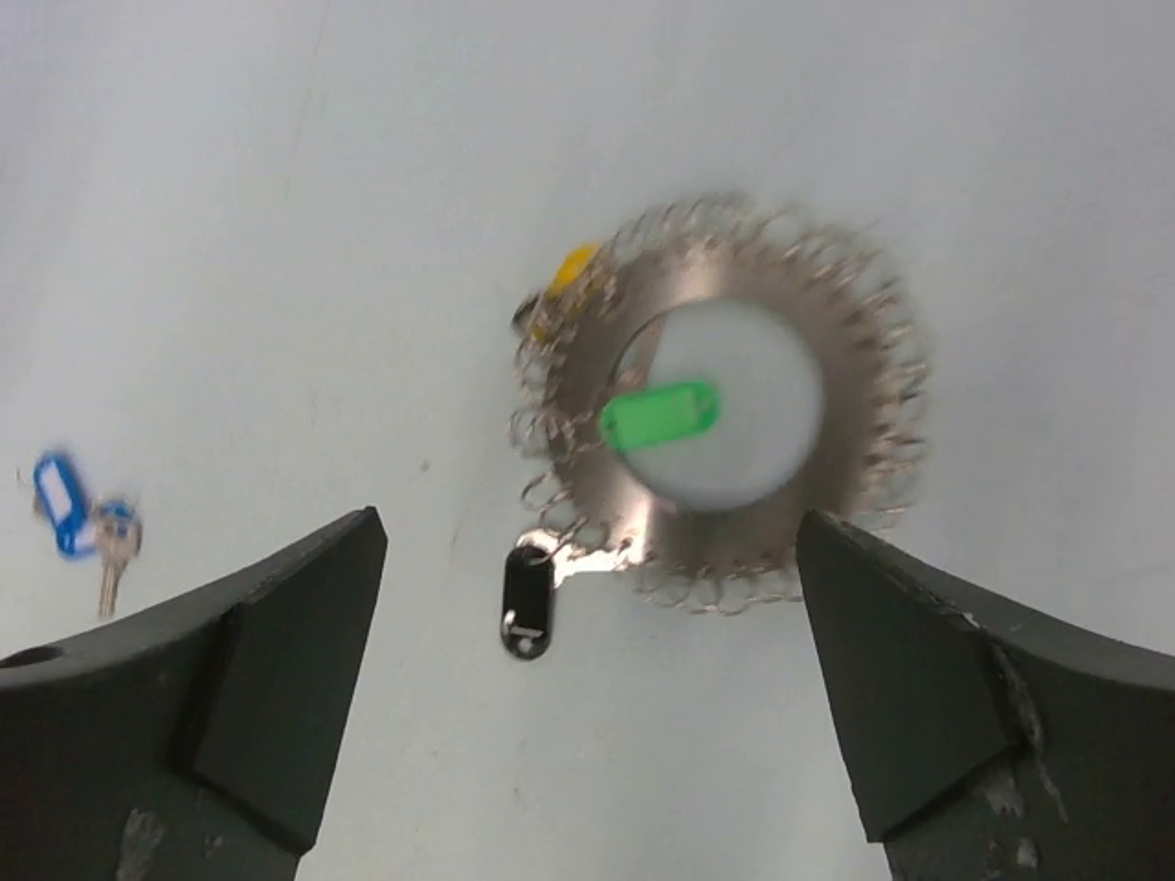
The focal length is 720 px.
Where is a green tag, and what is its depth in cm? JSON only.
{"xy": [663, 413], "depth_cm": 31.3}
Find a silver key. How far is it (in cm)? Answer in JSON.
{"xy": [120, 533], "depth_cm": 37.4}
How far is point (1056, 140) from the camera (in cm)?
28.8
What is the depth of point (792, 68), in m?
0.320
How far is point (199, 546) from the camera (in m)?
0.366
